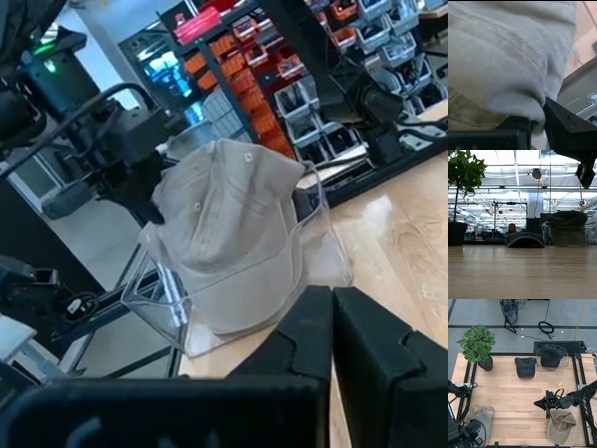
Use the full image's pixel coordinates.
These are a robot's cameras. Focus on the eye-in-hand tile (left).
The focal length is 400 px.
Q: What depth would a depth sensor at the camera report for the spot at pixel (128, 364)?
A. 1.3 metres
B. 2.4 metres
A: B. 2.4 metres
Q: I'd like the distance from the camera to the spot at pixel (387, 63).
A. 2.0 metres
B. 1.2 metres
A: A. 2.0 metres
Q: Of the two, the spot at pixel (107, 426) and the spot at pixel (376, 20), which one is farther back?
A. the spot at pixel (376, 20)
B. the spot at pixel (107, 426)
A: A. the spot at pixel (376, 20)
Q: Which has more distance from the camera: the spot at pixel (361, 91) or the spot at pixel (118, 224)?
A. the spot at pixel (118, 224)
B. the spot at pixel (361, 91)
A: A. the spot at pixel (118, 224)
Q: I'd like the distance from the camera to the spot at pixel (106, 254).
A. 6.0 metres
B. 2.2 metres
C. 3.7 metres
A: C. 3.7 metres
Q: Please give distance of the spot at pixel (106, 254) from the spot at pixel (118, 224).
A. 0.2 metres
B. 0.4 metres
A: B. 0.4 metres
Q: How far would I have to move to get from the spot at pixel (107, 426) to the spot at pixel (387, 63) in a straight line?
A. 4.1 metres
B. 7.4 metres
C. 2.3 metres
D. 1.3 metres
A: C. 2.3 metres
